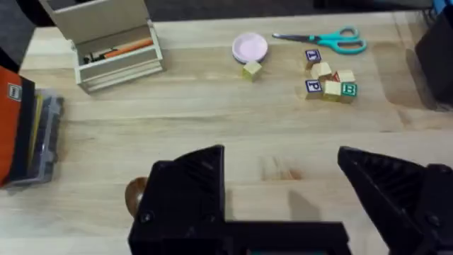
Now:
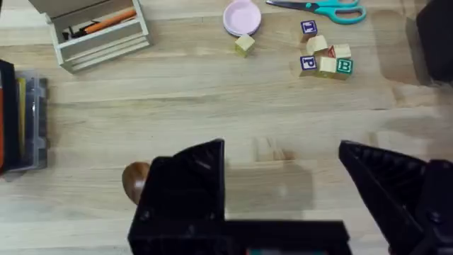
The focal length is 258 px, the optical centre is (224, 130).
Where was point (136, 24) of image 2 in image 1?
[151, 50]
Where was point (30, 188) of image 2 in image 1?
[32, 202]
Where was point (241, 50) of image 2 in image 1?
[248, 74]
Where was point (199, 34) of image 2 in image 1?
[210, 61]
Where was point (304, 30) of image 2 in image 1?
[309, 58]
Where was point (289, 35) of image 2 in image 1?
[294, 63]
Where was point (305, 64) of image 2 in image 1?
[310, 87]
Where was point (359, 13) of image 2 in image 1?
[360, 45]
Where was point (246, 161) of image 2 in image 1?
[253, 179]
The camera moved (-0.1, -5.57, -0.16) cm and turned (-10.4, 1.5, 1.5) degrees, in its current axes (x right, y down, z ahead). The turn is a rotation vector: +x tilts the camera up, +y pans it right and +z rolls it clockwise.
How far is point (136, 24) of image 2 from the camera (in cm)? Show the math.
Match in image 1: (151, 50)
Lens distortion: small
Without the rotation = (151, 50) rotated by (10.4, -1.5, -1.5) degrees = (135, -4)
Parallax in y = -4 - 24 = -28 px
Pixels from centre = -4 - 130 = -134 px
Depth = (focal length · move down - pixels from centre · move ahead) / parallax = (258 · (-5.57) - (-134) · (-0.16)) / (-28) = (-1437.06 - 21.44) / (-28) = -1458.5 / (-28) = 52.1 cm
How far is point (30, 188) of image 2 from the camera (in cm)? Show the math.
Match in image 1: (32, 202)
Lens distortion: small
Without the rotation = (32, 202) rotated by (10.4, -1.5, -1.5) degrees = (30, 159)
Parallax in y = 159 - 188 = -29 px
Pixels from centre = 159 - 130 = 29 px
Depth = (focal length · move down - pixels from centre · move ahead) / parallax = (258 · (-5.57) - 29 · (-0.16)) / (-29) = (-1437.06 - (-4.64)) / (-29) = -1432.42 / (-29) = 49.4 cm
